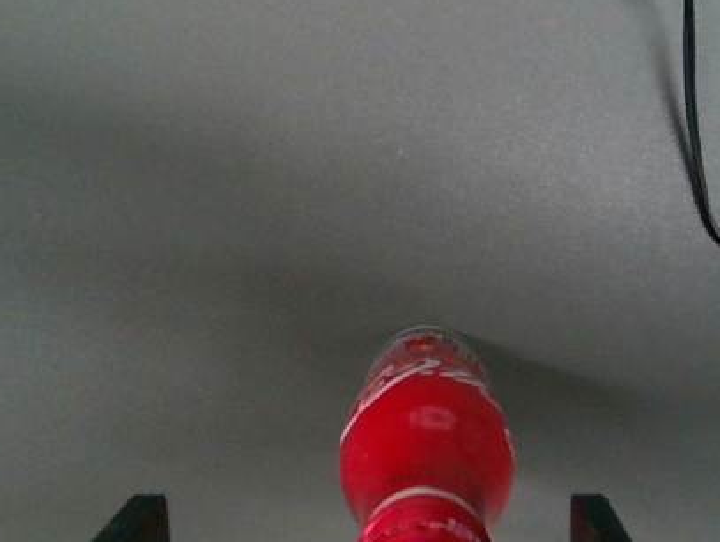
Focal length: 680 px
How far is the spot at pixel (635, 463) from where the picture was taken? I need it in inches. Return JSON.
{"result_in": 11.7}
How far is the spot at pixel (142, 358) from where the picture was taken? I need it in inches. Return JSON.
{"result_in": 12.5}
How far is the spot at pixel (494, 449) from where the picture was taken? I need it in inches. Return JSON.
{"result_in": 6.7}
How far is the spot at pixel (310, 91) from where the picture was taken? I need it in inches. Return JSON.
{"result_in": 12.0}
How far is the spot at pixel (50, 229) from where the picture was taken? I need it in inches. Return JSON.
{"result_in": 12.6}
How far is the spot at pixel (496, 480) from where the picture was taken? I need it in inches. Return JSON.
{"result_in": 6.5}
